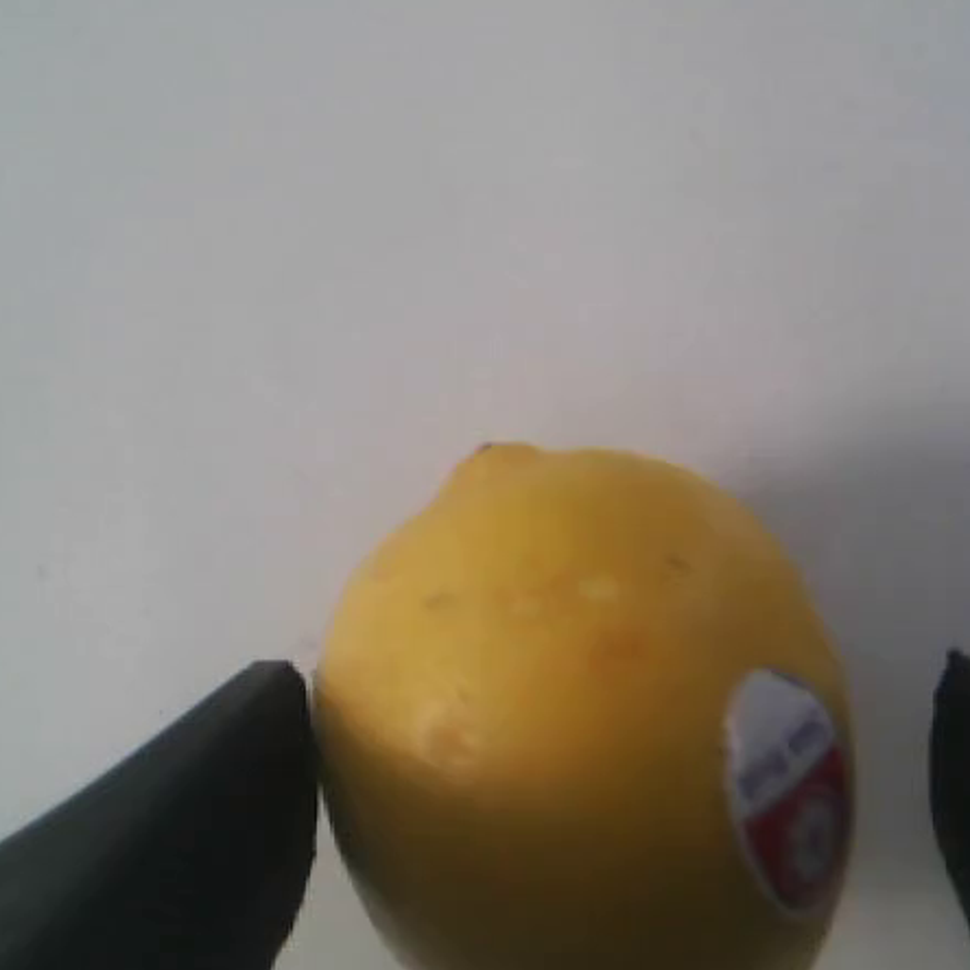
**Question:** what's the side-to-side gap from the fingers to the lemon at 571,737
[millimetres]
**Answer:** Left 5 millimetres

**Question:** How far is the lemon at 571,737 from where the picture was taken?
A) 197 millimetres
B) 135 millimetres
C) 289 millimetres
D) 92 millimetres
**Answer:** D) 92 millimetres

